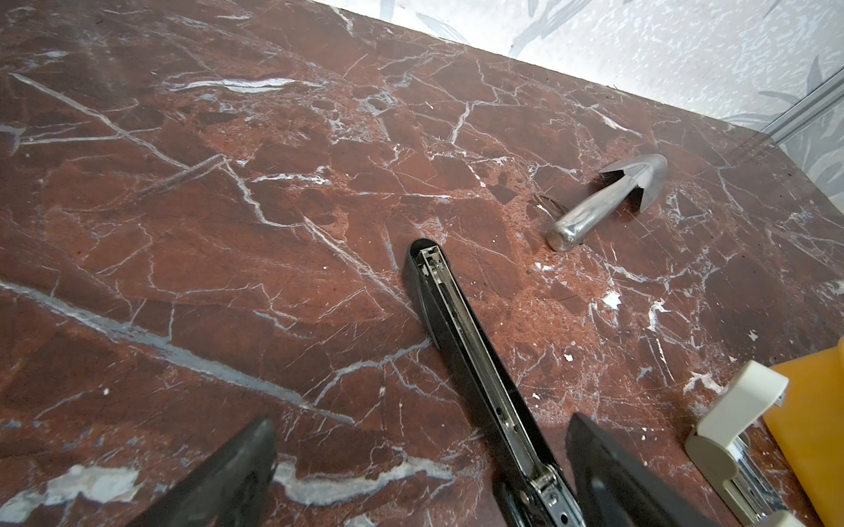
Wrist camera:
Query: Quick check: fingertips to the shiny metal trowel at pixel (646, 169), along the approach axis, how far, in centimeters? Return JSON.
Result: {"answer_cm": 27.3}
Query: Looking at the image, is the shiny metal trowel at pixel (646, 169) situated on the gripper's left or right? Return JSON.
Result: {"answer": "right"}
